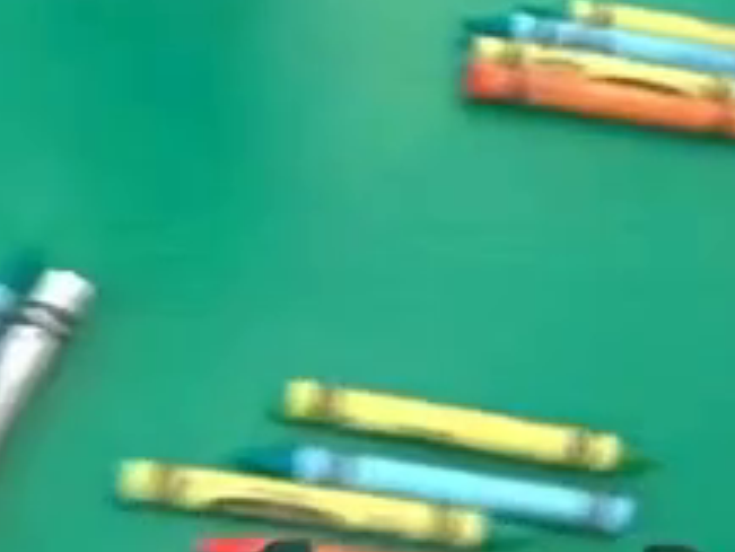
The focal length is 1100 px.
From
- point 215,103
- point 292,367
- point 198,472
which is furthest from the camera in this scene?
point 215,103

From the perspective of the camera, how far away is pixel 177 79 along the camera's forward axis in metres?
0.27

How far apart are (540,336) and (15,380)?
0.404ft

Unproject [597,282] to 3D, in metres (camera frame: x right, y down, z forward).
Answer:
(0.059, 0.002, 0.280)

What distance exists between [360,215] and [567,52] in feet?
0.25

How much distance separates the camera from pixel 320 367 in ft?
0.83

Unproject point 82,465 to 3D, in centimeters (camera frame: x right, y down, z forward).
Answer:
(-6.0, 4.0, 23.0)

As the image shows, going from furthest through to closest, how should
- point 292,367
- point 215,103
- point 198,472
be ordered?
point 215,103 → point 292,367 → point 198,472

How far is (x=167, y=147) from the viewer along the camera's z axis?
0.27 meters

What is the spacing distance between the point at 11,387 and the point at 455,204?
4.57 inches

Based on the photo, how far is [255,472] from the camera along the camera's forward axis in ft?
0.78

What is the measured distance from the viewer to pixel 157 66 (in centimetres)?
27.3

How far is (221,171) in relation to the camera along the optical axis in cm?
26.7

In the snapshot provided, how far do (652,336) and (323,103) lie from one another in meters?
0.10

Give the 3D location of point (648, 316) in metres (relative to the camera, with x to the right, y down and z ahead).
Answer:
(0.072, 0.011, 0.280)

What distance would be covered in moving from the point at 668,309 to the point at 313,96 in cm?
10.5

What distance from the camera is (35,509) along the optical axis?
0.736 ft

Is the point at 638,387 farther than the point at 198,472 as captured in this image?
Yes

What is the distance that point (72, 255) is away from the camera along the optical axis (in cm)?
24.9

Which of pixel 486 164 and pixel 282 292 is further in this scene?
pixel 486 164

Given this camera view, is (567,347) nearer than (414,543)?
No

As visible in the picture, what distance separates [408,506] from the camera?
0.24 m

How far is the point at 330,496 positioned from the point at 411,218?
0.07 meters
